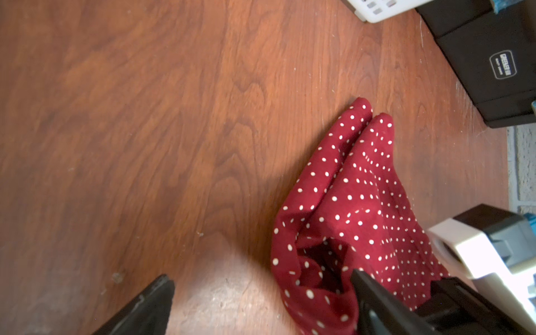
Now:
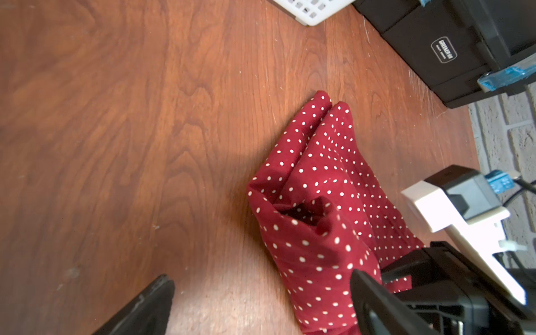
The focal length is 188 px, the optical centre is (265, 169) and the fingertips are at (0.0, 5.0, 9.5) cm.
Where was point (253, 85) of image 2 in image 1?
[305, 85]
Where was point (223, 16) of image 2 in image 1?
[283, 3]
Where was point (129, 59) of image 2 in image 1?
[185, 44]
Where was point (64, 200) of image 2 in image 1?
[112, 198]
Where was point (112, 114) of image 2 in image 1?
[165, 106]
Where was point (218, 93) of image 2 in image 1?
[271, 92]
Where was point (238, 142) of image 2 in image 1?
[286, 147]
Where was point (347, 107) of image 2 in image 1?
[391, 119]
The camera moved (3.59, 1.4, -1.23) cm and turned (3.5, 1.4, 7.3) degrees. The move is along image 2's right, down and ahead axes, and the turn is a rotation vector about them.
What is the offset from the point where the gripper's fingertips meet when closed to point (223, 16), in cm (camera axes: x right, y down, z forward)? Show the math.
Match in image 1: (283, 3)
Lens distortion: small
Without the rotation = (283, 3) rotated by (-3.5, -1.4, -7.3) degrees = (258, 22)
Shift in x = 258 − 223 = 35 px
Pixels from centre = 258 − 265 = -7 px
Depth = (focal length × move right − pixels from centre × move ahead) / shift = (188 × 3.59 − (-7) × (-1.23)) / 35 = (674.92 − 8.61) / 35 = 666.31 / 35 = 19.0 cm
Right of the camera ≈ -4.2 cm
Down from the camera ≈ -14.5 cm
Offset = (right, down, depth) − fingertips = (-4.2, -14.5, 19.0) − (0.0, 5.0, 9.5) = (-4.2, -19.5, 9.5) cm
Between the fingers? no
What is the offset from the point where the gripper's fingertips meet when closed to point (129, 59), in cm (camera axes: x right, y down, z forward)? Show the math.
Match in image 1: (185, 44)
Lens distortion: small
Without the rotation = (185, 44) rotated by (-3.5, -1.4, -7.3) degrees = (168, 70)
Shift in x = 168 − 129 = 39 px
Pixels from centre = 168 − 265 = -97 px
Depth = (focal length × move right − pixels from centre × move ahead) / shift = (188 × 3.59 − (-97) × (-1.23)) / 39 = (674.92 − 119.31) / 39 = 555.61 / 39 = 14.2 cm
Right of the camera ≈ -10.3 cm
Down from the camera ≈ -7.8 cm
Offset = (right, down, depth) − fingertips = (-10.3, -7.8, 14.2) − (0.0, 5.0, 9.5) = (-10.3, -12.8, 4.7) cm
Between the fingers? no
